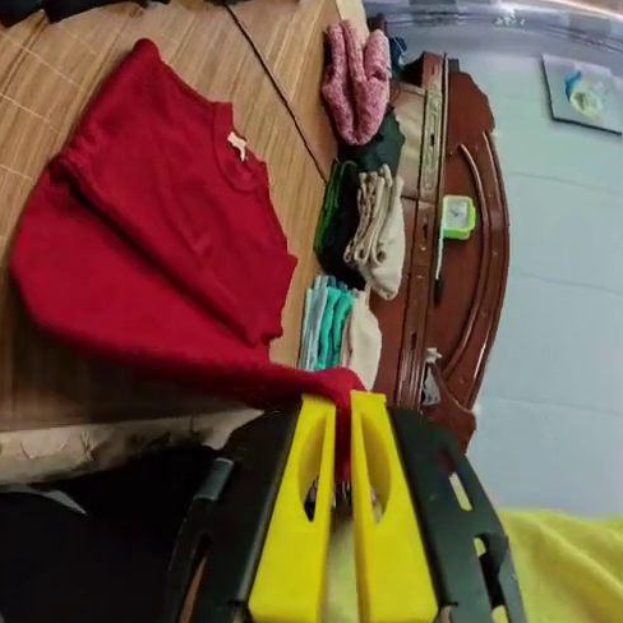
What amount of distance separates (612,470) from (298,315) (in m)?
1.363

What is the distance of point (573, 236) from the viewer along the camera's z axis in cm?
128.3

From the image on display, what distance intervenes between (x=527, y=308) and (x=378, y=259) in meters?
0.758

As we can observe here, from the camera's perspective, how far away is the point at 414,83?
149.0cm

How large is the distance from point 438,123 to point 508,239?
0.592m

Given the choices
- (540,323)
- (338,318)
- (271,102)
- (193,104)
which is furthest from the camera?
(540,323)

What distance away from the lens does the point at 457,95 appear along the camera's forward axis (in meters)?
1.513

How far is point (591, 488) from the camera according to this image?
103.9 centimetres

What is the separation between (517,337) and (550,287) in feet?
0.841

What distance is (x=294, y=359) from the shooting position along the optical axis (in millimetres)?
902

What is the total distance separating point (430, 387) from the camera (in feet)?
4.187

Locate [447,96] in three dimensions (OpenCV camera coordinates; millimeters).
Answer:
(594, -1036, 1497)

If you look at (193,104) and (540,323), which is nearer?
(193,104)

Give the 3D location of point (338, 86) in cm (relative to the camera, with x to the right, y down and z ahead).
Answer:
(6.2, -62.0, 90.6)

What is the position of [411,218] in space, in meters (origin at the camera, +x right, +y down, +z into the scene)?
(0.375, -0.367, 1.359)

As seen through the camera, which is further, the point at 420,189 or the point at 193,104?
the point at 420,189

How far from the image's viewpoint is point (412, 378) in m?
1.235

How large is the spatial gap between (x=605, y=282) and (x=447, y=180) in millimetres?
783

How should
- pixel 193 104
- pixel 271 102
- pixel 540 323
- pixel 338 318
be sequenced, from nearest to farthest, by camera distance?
pixel 193 104 → pixel 271 102 → pixel 338 318 → pixel 540 323

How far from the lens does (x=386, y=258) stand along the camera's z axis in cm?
96.8

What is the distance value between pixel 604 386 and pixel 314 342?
117.4 cm

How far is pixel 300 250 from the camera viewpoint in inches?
36.60

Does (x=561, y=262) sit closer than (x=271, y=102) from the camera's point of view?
No
